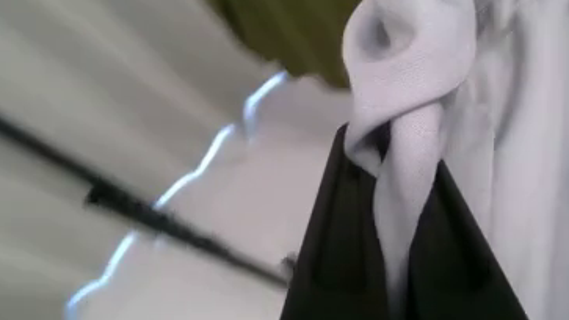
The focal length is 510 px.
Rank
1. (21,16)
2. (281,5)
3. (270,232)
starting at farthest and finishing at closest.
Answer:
(270,232) > (21,16) > (281,5)

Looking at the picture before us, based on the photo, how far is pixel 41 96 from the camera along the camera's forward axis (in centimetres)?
118.6

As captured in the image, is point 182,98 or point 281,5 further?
point 182,98

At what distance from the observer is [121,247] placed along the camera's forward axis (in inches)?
61.41

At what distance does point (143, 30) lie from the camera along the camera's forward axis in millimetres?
1239

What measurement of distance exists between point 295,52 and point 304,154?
2.013 feet

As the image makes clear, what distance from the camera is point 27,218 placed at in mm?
1313

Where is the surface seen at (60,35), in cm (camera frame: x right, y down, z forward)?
(-48.4, -27.2, 114.3)

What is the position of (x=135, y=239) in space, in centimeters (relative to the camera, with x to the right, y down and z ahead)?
(-43.5, 23.5, 155.5)

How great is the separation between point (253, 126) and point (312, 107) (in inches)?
7.79

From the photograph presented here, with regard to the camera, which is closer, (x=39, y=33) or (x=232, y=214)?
(x=39, y=33)

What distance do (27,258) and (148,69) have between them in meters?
0.578

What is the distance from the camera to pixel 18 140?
0.534 metres

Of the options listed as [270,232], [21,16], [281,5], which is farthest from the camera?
[270,232]

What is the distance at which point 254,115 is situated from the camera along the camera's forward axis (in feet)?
5.196

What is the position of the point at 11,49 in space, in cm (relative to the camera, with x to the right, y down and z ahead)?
(-56.3, -23.0, 109.9)

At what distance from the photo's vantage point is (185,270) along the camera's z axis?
4.743 ft

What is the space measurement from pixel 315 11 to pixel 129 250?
43.37 inches

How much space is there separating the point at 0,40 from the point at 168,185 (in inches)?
24.35

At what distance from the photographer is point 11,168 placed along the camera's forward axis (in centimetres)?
121.6

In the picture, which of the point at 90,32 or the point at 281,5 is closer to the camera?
the point at 281,5

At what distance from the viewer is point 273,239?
1.358 metres

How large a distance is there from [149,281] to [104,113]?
0.501 meters
